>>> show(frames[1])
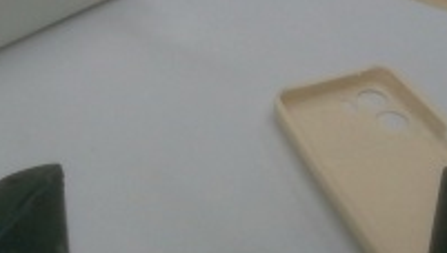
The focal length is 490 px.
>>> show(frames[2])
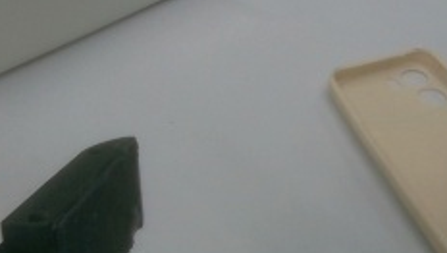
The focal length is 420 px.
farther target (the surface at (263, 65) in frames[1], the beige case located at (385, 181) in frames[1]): the surface at (263, 65) in frames[1]
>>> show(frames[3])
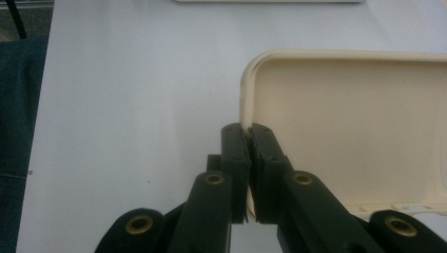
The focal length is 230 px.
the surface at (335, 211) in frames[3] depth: 5.7 cm
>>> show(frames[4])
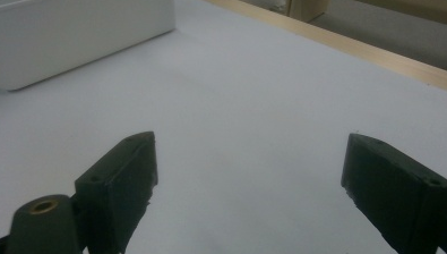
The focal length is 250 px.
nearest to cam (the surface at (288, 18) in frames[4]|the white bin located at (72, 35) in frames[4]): the white bin located at (72, 35) in frames[4]
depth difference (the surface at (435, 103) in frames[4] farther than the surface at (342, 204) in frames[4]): 8.3 cm
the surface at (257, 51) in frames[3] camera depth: 24.1 cm
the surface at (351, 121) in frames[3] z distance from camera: 13.5 cm
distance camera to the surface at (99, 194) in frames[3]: 16.6 cm
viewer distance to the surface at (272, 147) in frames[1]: 26.8 cm
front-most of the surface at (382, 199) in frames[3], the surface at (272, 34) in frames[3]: the surface at (382, 199) in frames[3]
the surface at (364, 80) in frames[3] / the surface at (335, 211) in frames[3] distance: 10.2 cm
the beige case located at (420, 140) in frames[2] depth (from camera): 23.8 cm
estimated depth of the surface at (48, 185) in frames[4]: 21.9 cm
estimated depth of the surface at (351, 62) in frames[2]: 29.8 cm
